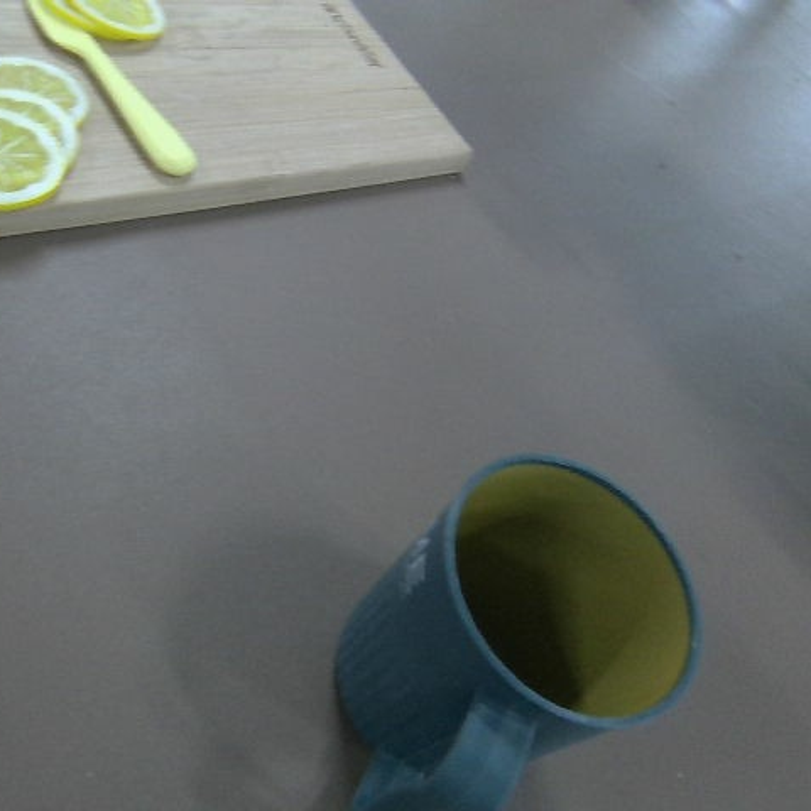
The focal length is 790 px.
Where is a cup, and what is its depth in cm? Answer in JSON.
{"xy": [465, 688], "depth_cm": 21.3}
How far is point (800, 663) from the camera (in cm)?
35.9
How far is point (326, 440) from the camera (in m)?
0.346
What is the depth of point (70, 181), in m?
0.360
